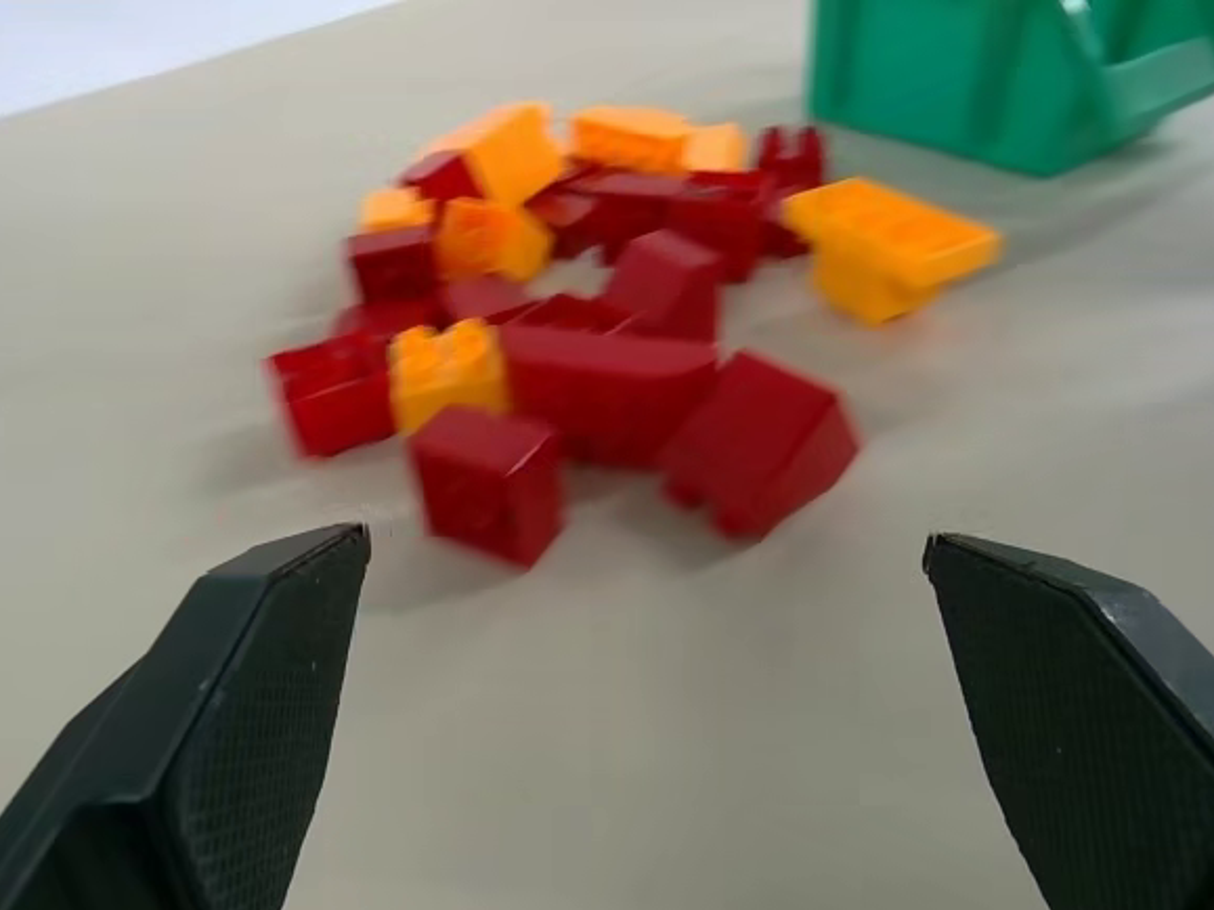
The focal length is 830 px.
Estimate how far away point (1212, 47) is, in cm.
34.7
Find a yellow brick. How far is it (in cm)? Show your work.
Pixel: (453, 367)
Edge pixels: (391, 385), (501, 361)
Size in the image = √((501 - 391)² + (385 - 361)²) = 113 px
True size ≈ 3.0 cm
Depth = focal length · true size / size in the image = 830 · 3.0 / 113 = 22.0 cm
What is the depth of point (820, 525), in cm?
20.2
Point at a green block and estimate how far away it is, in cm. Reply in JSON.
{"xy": [1017, 84], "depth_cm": 31.5}
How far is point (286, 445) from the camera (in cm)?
23.9
